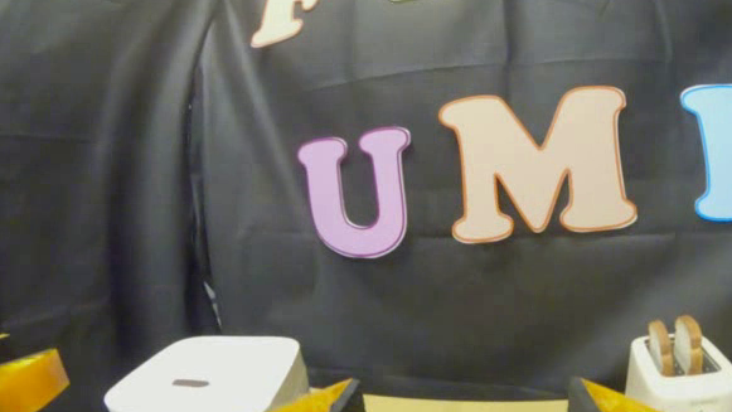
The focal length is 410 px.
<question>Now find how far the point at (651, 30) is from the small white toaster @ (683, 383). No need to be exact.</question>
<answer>29 inches</answer>
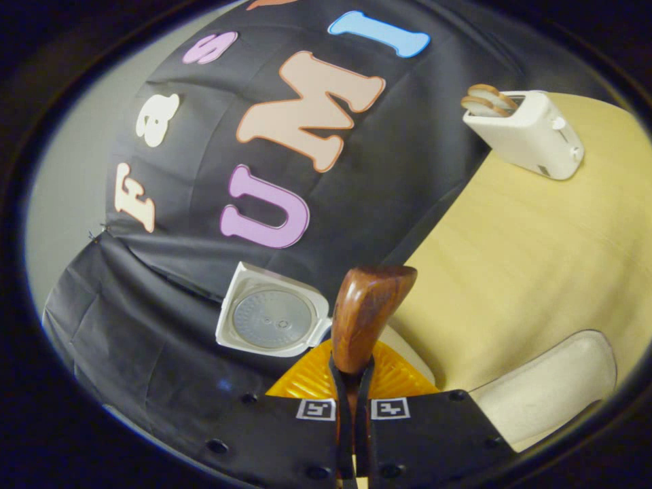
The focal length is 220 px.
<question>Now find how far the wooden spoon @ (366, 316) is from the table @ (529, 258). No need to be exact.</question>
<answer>14 inches</answer>
